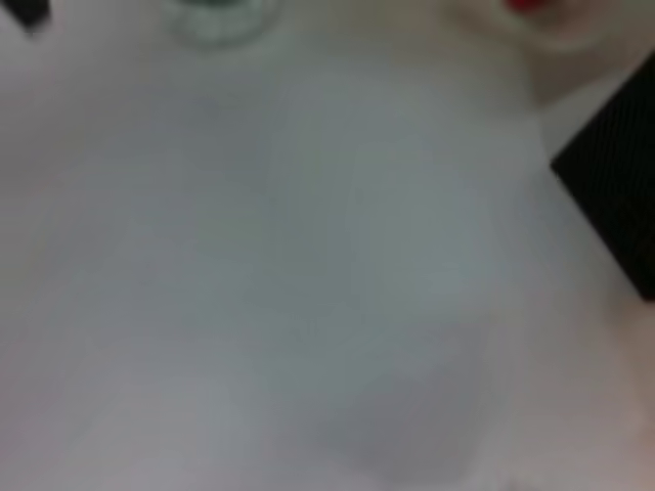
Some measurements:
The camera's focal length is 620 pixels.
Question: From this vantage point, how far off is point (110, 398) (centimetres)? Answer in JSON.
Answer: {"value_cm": 23.0}

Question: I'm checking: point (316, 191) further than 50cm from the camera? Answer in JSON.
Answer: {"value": false}

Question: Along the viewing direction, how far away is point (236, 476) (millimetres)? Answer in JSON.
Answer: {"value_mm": 226}

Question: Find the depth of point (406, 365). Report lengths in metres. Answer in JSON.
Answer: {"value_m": 0.243}

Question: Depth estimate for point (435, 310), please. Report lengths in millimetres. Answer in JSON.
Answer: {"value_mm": 250}

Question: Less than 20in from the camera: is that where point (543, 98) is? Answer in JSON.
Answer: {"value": true}

